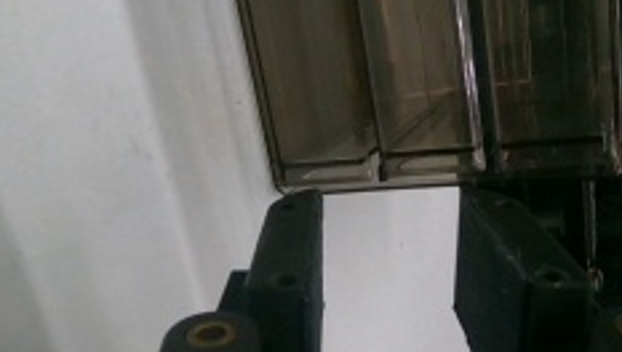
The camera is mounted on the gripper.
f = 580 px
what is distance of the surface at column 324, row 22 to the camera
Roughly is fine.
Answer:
I'd estimate 17 cm.
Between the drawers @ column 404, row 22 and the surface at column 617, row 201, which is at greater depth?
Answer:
The surface at column 617, row 201, it's more distant.
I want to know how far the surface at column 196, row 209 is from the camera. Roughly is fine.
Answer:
Somewhere near 16 cm.
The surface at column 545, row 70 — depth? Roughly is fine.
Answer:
Approximately 15 cm.
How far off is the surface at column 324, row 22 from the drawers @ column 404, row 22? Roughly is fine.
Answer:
Approximately 2 cm.
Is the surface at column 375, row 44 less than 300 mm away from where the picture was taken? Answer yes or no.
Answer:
yes
